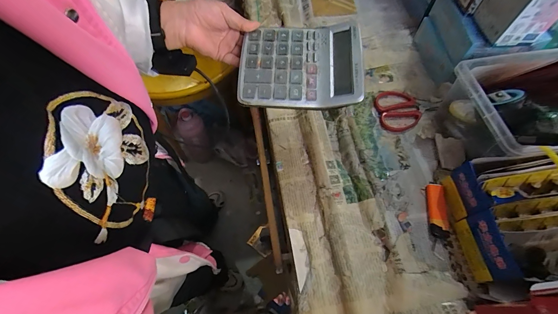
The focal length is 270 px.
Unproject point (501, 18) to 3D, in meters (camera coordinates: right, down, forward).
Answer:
(0.343, -0.214, 0.423)

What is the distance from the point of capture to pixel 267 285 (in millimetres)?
1237

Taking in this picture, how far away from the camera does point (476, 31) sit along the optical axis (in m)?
0.467

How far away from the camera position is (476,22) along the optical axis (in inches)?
18.52

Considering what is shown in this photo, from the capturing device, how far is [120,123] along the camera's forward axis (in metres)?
0.260

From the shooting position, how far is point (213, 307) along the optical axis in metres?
1.190

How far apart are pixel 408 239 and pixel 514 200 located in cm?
13.7

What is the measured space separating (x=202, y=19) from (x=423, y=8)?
0.508 m

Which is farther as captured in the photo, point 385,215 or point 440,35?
point 440,35

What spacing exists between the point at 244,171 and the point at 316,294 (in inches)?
44.57

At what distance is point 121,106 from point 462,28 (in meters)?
0.561

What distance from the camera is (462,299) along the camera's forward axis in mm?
360

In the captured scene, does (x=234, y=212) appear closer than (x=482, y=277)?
No

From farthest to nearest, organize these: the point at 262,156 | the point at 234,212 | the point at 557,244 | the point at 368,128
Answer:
the point at 234,212
the point at 262,156
the point at 368,128
the point at 557,244

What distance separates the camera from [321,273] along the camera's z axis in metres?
0.417

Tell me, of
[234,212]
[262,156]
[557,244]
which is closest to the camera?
[557,244]

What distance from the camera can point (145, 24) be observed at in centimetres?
35.6

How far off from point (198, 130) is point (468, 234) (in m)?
1.075

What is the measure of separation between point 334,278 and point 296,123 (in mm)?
285

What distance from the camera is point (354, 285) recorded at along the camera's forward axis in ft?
1.264

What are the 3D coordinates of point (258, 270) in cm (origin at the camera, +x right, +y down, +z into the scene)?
(-9.4, 52.9, 127.8)

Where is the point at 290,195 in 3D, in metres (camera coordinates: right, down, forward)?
(0.020, 0.066, 0.473)

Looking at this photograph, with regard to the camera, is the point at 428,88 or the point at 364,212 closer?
the point at 364,212
